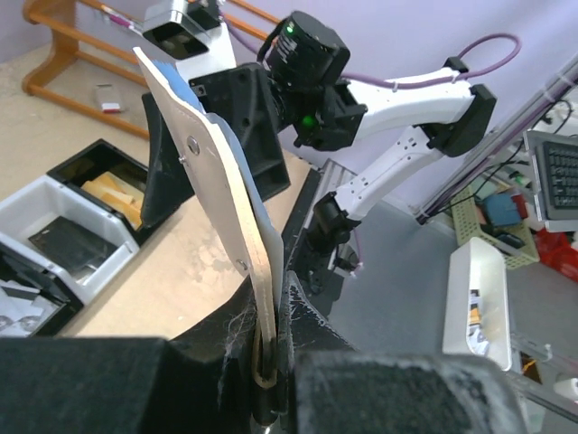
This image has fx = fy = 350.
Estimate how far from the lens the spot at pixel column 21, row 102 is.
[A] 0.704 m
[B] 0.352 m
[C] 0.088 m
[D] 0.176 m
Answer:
[A]
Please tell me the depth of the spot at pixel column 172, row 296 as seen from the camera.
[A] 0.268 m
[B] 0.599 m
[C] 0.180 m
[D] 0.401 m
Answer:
[B]
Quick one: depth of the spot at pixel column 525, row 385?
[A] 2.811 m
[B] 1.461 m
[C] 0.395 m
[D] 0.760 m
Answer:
[D]
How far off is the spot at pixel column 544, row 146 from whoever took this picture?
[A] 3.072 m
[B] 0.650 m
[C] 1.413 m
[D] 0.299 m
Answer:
[B]
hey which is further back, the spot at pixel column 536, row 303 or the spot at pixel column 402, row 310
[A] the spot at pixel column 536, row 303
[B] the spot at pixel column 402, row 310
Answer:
[A]
